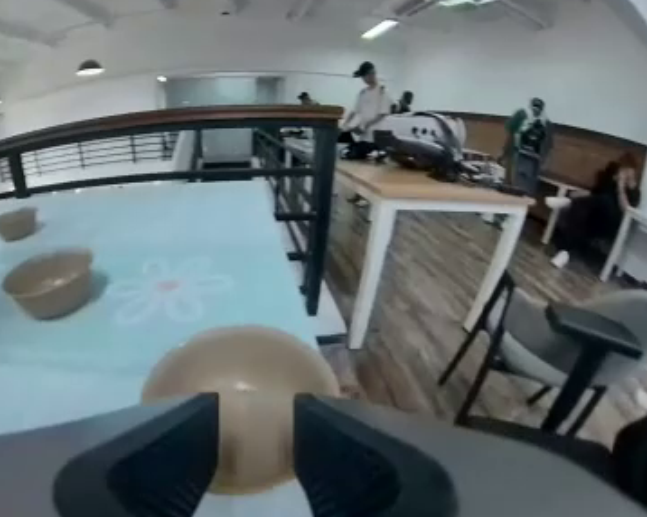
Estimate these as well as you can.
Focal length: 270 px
Is the wooden desk at x=425, y=187 more distant from the camera than 0.49 meters?
Yes.

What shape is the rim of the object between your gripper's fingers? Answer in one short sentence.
Its rim is round.

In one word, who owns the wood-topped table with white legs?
Unknown

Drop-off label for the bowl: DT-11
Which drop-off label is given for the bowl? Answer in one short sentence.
The drop-off label for the bowl is DT-11.

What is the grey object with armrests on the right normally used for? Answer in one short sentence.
It is normally used for sitting on.

Assess if the spot at x=347, y=306 is at a larger distance from the camera than the spot at x=458, y=46.
No.

